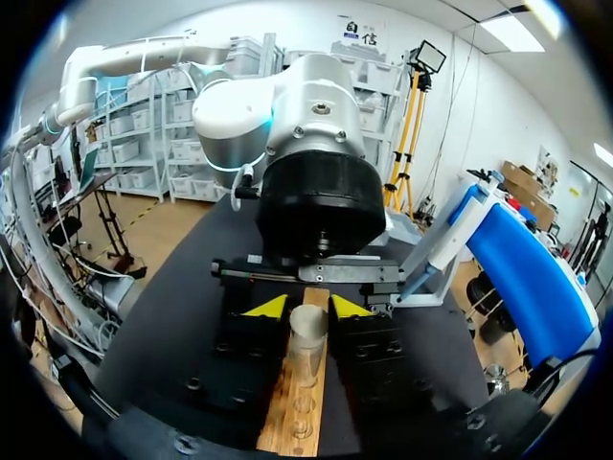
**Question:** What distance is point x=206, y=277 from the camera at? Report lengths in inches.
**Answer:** 15 in

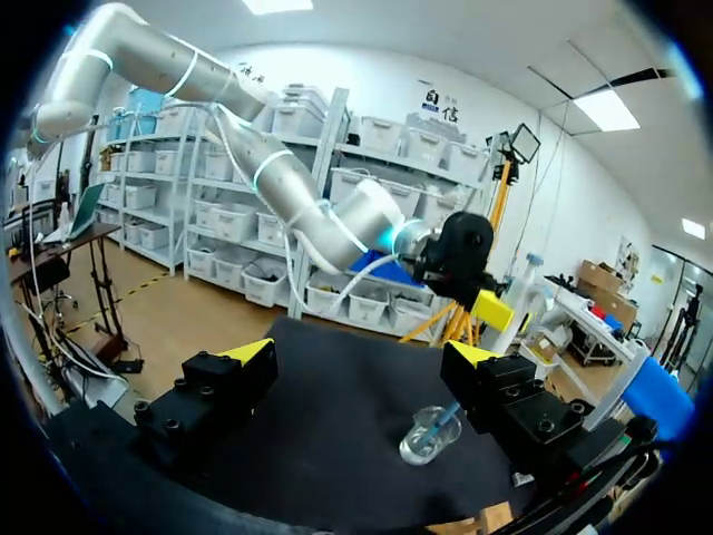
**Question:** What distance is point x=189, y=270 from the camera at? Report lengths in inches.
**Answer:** 70 in

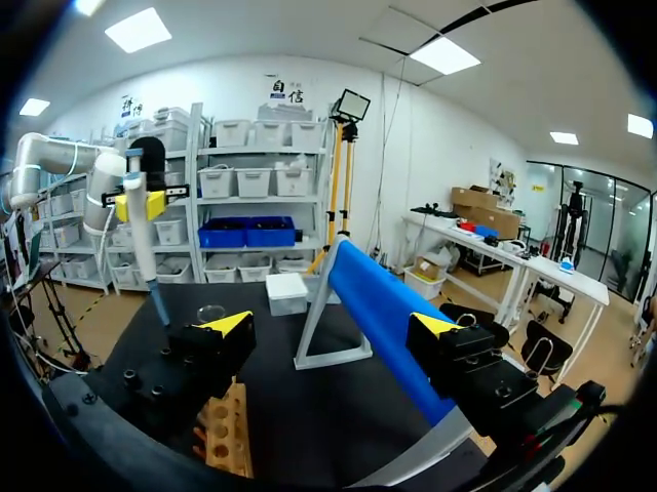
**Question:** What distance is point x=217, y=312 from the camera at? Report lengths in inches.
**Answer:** 16 in

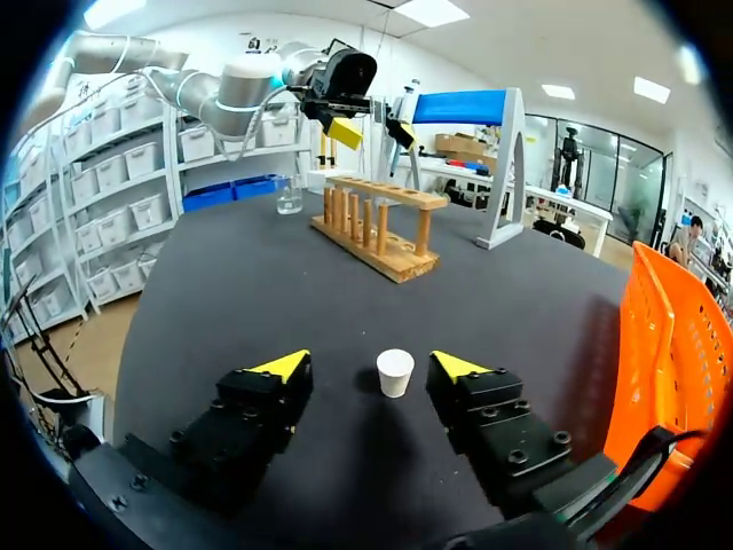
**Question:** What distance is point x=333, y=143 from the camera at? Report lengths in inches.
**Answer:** 79 in

